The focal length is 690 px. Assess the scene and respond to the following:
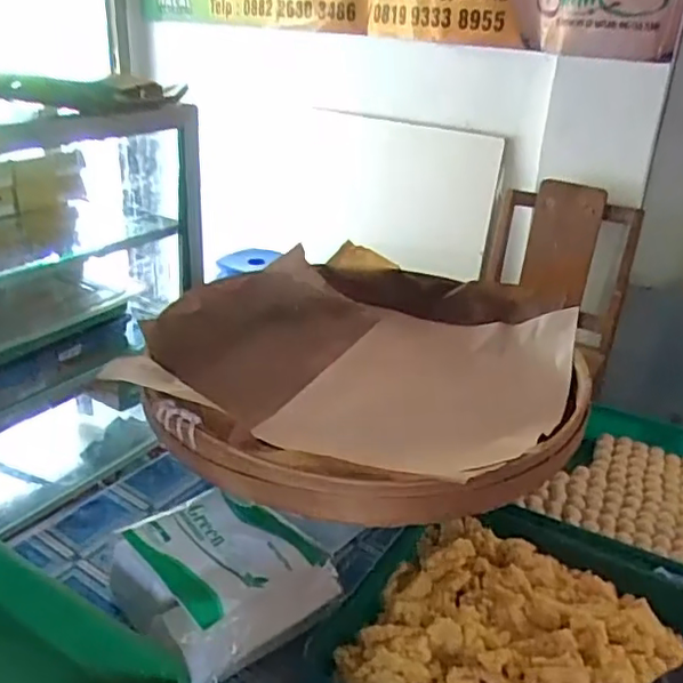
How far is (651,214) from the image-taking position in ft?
5.58

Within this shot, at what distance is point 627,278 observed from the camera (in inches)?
68.47

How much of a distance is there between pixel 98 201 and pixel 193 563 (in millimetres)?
1057

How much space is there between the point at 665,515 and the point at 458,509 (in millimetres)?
310

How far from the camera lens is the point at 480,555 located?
647mm

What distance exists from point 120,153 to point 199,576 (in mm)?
958

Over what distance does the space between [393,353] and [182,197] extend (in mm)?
630

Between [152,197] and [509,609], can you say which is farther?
[152,197]

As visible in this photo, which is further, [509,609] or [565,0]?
[565,0]

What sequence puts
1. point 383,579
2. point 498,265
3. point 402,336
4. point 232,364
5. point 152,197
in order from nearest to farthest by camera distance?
point 383,579, point 232,364, point 402,336, point 152,197, point 498,265

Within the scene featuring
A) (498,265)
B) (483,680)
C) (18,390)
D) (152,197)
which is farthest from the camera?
(498,265)

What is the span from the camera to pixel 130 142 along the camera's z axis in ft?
4.20

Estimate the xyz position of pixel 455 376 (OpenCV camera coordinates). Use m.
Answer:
(0.131, 0.040, 0.800)

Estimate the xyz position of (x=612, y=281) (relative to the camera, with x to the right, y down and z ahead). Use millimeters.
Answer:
(681, -150, 1741)

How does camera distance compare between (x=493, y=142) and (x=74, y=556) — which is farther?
(x=493, y=142)

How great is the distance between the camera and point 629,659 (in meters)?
0.56

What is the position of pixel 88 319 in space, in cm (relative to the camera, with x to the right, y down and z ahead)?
(-47.2, -4.2, 129.3)

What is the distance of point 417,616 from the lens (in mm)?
583

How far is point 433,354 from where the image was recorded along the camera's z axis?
0.84 metres

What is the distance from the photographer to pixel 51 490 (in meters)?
1.41

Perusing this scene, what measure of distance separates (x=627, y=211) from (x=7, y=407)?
4.833ft

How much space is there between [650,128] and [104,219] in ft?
4.42

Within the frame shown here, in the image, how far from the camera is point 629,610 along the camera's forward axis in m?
0.60
